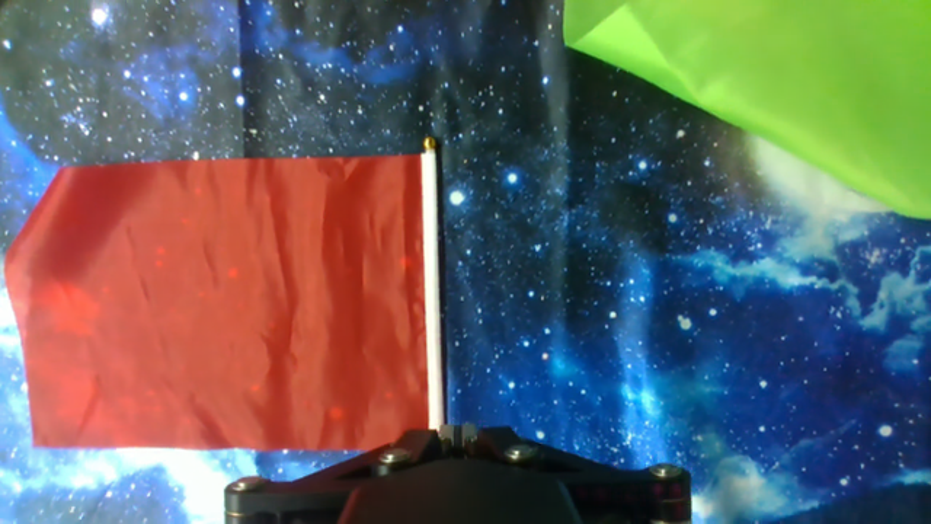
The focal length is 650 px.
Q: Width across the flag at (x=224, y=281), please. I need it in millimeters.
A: My estimate is 196 mm.
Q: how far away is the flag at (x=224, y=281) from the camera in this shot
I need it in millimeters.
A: It's roughly 445 mm from the lens.
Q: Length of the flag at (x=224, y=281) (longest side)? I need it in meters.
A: 0.295 m.
